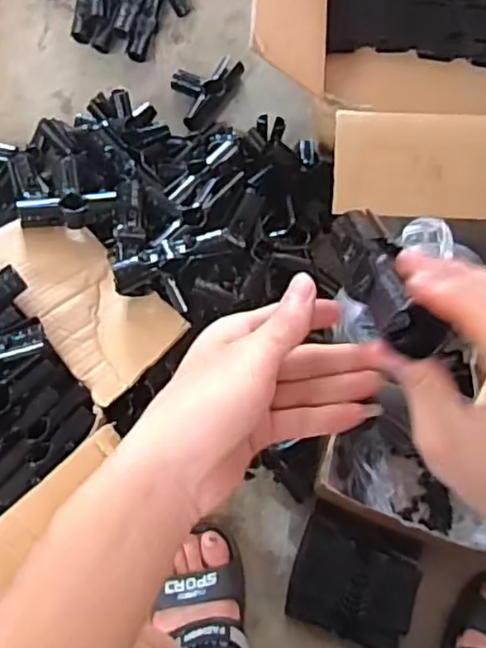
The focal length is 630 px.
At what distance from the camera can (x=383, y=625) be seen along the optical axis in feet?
2.373

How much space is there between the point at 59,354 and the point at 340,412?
0.428 metres

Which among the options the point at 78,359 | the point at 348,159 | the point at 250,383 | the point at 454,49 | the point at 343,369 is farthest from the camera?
the point at 454,49

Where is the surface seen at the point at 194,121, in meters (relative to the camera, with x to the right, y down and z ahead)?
(-0.074, -0.306, 0.958)

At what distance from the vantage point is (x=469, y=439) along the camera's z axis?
30.8 centimetres

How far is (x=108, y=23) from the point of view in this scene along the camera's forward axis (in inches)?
39.54

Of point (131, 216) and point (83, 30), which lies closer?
point (131, 216)

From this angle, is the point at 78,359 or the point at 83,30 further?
the point at 83,30

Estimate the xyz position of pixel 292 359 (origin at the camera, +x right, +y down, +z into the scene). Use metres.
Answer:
(0.028, 0.021, 0.364)

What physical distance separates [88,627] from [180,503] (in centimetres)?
7.1

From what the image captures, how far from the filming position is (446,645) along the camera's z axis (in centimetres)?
72.3

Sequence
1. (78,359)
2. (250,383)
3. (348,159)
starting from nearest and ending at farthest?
(250,383) → (78,359) → (348,159)

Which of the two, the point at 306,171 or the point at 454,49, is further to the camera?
the point at 454,49

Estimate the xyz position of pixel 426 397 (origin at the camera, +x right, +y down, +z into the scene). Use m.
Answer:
(0.090, 0.036, 0.314)

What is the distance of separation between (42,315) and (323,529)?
41.7 centimetres

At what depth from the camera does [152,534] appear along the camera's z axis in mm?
295

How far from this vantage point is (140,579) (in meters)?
0.299

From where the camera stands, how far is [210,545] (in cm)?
74.3

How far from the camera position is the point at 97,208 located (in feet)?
2.551

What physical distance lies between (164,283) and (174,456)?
44.7 cm

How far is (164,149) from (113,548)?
68.1cm

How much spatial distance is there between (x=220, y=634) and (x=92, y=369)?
1.028 ft

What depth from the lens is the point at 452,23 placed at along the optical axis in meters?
0.989
